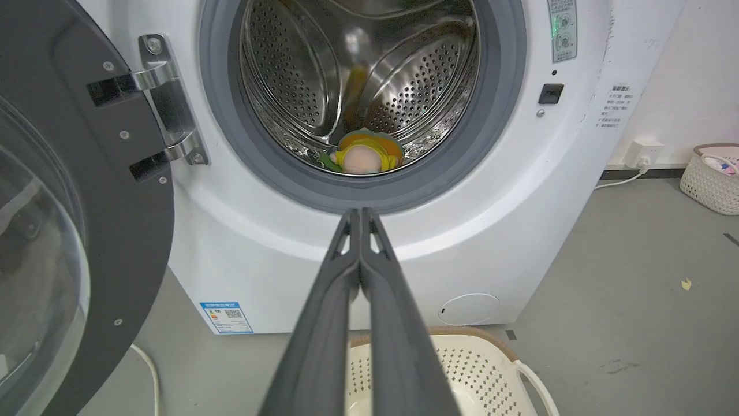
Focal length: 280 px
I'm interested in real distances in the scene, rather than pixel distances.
Query: How far off is the point at (90, 189) from the point at (493, 17)? No need to be exact.
Result: approx. 40 centimeters
Query: Which is the far one, the point at (480, 374) or the point at (342, 28)?
Result: the point at (342, 28)
Query: Compute the depth of the point at (493, 17) in camera coordinates. No need to be exact.
Result: approx. 26 centimeters
Query: I want the one farther from the camera, the point at (90, 189) or the point at (206, 273).
Result: the point at (206, 273)
Query: What's the distance between the point at (342, 28) and the point at (328, 210)? No need to be exact.
Result: approx. 43 centimeters
Query: Need depth of the point at (328, 210) from the camera. No need to be exact.
Result: approx. 40 centimeters
Query: How far do you reckon the point at (206, 273) is from the point at (480, 374)? No need to be exact.
Result: approx. 47 centimeters
Query: How far into the scene is the point at (361, 154), counting from the camera? No need to be exact.
Result: approx. 55 centimeters
